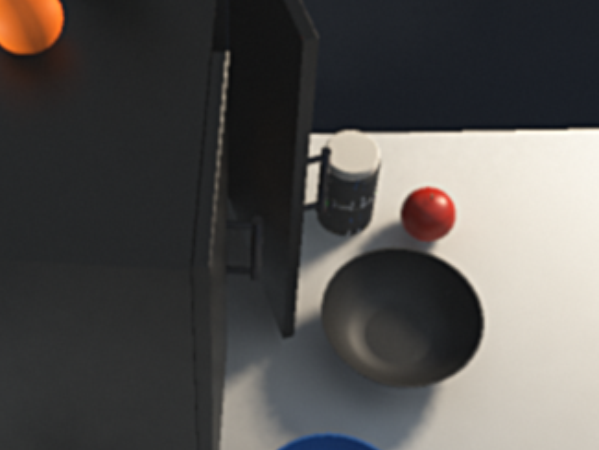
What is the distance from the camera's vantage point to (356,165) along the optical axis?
5.042ft

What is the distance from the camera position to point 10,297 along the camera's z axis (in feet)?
3.398

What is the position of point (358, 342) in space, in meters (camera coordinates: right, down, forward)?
(0.067, 0.134, 1.548)

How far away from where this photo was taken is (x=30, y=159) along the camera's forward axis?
3.432 feet

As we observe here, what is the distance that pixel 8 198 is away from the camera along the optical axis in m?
1.024

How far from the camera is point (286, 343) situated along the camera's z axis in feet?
5.079

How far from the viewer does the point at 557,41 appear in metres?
2.133

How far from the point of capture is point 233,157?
1.564 meters

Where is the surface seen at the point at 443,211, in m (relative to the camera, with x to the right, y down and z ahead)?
(0.169, -0.017, 1.595)

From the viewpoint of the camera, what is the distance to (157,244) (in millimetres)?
1006

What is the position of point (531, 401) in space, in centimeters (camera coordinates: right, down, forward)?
(25.7, 19.5, 152.3)

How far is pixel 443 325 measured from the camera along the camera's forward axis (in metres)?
1.564
